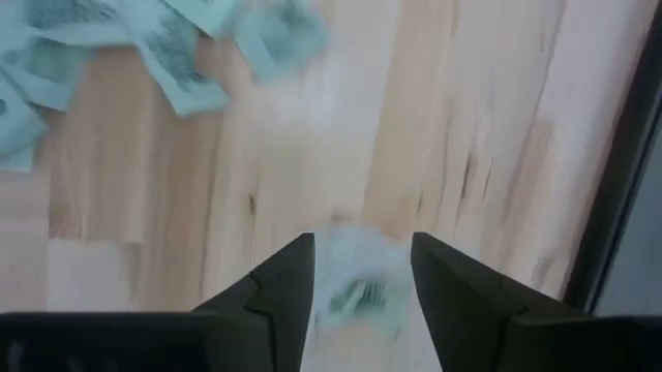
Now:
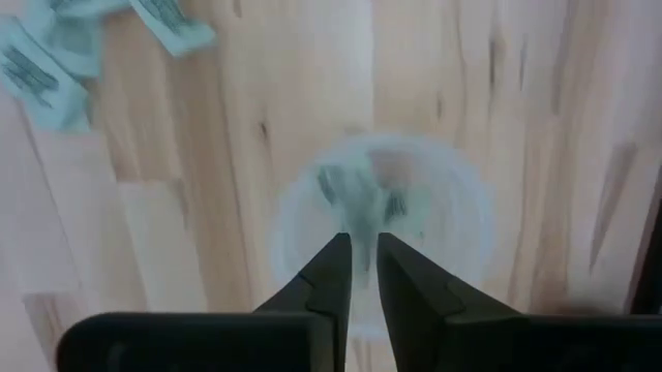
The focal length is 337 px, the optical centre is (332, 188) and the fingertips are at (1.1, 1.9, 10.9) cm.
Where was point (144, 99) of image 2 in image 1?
[119, 148]
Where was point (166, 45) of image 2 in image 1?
[170, 99]
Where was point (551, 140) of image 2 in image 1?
[497, 247]
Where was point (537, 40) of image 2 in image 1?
[500, 166]
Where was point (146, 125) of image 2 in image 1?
[113, 176]
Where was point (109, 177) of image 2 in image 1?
[38, 229]
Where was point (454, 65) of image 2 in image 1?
[437, 172]
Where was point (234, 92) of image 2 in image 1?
[230, 160]
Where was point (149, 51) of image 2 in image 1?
[142, 97]
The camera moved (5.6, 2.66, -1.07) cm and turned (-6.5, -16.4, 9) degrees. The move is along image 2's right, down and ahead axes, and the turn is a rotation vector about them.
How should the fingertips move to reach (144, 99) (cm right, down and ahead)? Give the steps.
In image 1: (119, 148)
Lens distortion: small
Without the rotation = (119, 148) rotated by (6.5, 16.4, -9) degrees = (228, 139)
Shift in x = 228 - 144 = 84 px
Pixels from centre = 228 - 332 = -104 px
Depth = (focal length × move right - pixels from centre × move ahead) / shift = (337 × 5.6 - (-104) × (-1.07)) / 84 = (1887.2 - 111.28) / 84 = 1775.92 / 84 = 21.1 cm
Right of the camera ≈ -11.9 cm
Down from the camera ≈ -5.6 cm
From the fingertips = (right, down, depth) - fingertips = (-11.9, -5.6, 21.1) - (1.1, 1.9, 10.9) = (-13.0, -7.5, 10.2) cm
If I closed now, would that point be between the fingertips? no
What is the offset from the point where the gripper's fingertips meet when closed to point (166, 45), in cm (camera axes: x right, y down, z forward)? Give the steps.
In image 1: (170, 99)
Lens distortion: small
Without the rotation = (170, 99) rotated by (6.5, 16.4, -9) degrees = (260, 85)
Shift in x = 260 - 166 = 94 px
Pixels from centre = 260 - 332 = -72 px
Depth = (focal length × move right - pixels from centre × move ahead) / shift = (337 × 5.6 - (-72) × (-1.07)) / 94 = (1887.2 - 77.04) / 94 = 1810.16 / 94 = 19.3 cm
Right of the camera = (x - centre x) × depth / focal length = (166 - 332) × 19.3 / 337 = -9.5 cm
Down from the camera = (y - centre y) × depth / focal length = (45 - 188) × 19.3 / 337 = -8.2 cm
From the fingertips = (right, down, depth) - fingertips = (-9.5, -8.2, 19.3) - (1.1, 1.9, 10.9) = (-10.6, -10.1, 8.4) cm
If I closed now, would that point be between the fingertips? no
